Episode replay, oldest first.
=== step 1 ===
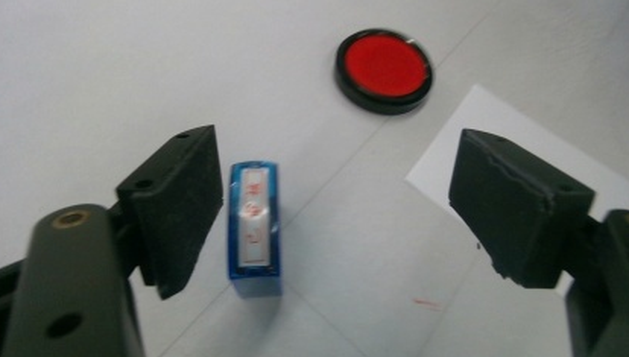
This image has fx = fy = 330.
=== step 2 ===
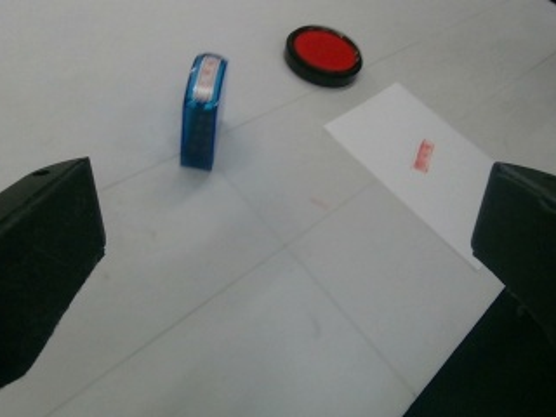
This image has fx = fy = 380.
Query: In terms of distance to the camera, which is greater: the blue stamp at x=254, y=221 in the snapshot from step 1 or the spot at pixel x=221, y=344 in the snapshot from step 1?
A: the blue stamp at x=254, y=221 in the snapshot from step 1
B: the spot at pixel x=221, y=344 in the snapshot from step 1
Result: B
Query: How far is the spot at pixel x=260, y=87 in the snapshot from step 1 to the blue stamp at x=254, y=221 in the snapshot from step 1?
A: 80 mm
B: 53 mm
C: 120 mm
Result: C
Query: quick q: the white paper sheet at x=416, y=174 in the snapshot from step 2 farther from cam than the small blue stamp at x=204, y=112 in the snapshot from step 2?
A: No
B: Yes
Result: B
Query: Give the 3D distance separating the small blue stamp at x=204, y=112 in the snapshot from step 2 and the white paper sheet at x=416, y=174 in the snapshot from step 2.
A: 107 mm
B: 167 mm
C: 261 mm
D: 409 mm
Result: B
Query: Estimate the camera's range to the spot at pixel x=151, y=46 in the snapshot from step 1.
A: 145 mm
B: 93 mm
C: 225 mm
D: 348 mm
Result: C
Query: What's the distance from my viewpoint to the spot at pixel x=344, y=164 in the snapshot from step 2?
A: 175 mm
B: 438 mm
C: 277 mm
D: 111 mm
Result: C
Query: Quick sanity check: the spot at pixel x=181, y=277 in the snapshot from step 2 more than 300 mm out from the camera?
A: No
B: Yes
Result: A
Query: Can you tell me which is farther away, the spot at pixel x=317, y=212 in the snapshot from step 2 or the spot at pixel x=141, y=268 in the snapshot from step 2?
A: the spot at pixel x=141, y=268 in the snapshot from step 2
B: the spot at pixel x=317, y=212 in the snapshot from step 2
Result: B
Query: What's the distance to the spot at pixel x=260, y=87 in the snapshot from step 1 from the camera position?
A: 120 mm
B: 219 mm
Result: B
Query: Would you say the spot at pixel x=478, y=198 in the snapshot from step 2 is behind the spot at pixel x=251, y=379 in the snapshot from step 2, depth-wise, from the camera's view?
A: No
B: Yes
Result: B
